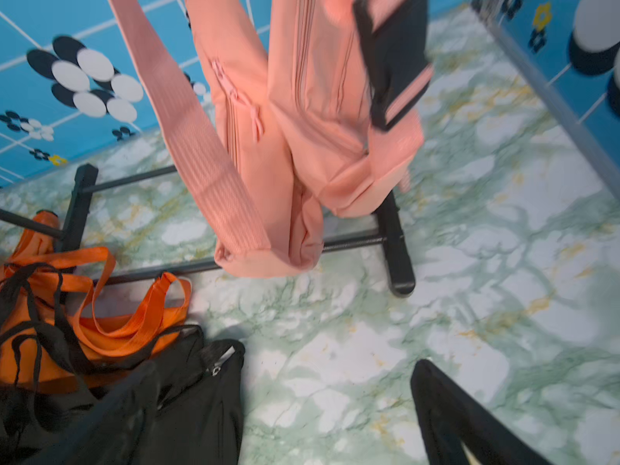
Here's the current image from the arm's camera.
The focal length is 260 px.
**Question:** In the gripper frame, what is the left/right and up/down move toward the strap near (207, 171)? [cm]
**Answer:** The sideways and vertical offset from the gripper's axis to the strap near (207, 171) is 5cm to the left and 4cm up.

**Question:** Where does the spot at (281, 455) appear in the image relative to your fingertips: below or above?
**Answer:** The spot at (281, 455) appears below the fingertips in the image.

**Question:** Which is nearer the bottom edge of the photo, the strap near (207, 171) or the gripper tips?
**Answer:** The gripper tips are closer to the bottom edge than the strap near (207, 171).

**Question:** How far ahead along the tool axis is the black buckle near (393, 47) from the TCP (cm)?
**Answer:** Looks like 8cm.

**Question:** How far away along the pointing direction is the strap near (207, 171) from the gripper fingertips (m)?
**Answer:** Still 0.10m.

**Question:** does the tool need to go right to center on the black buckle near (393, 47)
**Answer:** Yes

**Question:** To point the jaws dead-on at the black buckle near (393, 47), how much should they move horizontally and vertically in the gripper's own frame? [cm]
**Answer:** Move the gripper 5cm to the right and 10cm up.

